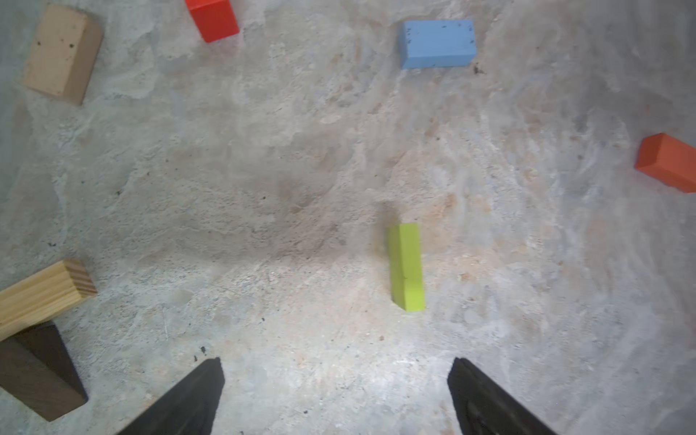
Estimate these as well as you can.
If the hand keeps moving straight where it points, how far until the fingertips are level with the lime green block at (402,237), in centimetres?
9.5 centimetres
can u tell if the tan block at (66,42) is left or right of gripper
left
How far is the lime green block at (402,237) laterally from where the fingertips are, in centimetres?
right: 5.0 centimetres
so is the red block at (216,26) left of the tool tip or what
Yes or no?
yes
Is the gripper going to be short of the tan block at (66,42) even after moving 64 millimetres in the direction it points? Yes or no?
yes
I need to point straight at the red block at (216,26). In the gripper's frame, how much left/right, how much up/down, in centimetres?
left: 9.0 centimetres; up: 13.6 centimetres
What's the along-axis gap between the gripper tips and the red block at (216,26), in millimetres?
175 millimetres
